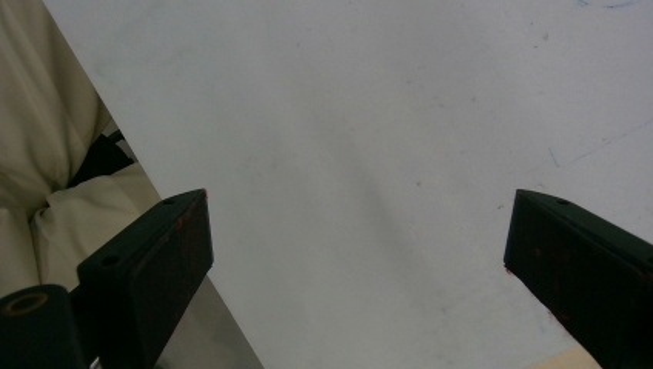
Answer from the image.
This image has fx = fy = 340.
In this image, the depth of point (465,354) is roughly 241 mm.
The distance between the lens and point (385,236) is 236 mm.
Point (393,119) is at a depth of 226 mm.
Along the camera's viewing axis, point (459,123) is 223 mm out.
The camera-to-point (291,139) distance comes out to 234 mm.
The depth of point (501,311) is 235 mm.
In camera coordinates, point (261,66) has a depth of 230 mm.
